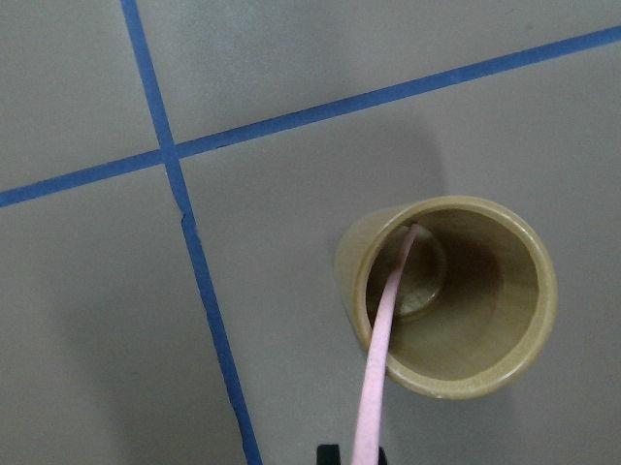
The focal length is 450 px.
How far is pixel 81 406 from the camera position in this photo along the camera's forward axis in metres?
0.310

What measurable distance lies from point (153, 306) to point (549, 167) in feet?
0.952

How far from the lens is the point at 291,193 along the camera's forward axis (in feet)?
1.011

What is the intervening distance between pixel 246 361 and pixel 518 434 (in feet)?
0.651

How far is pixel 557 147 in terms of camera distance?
1.019ft

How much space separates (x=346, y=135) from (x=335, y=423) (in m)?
0.201

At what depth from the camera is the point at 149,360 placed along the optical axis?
1.016 feet

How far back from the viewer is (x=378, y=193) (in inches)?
12.17

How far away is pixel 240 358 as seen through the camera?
0.311 metres

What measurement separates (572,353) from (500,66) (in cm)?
20.7

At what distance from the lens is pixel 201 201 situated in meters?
0.307

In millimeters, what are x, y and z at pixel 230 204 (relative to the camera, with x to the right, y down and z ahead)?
(-56, -18, 308)

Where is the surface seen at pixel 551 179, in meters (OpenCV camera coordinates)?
(0.166, -0.036, 0.311)

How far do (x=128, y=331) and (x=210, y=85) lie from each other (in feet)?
0.584

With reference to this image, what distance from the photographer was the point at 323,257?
31.0 centimetres

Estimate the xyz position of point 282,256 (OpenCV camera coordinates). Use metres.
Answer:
(-0.020, 0.017, 0.309)

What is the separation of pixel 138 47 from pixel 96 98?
0.145 ft

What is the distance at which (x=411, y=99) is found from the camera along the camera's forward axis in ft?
1.010
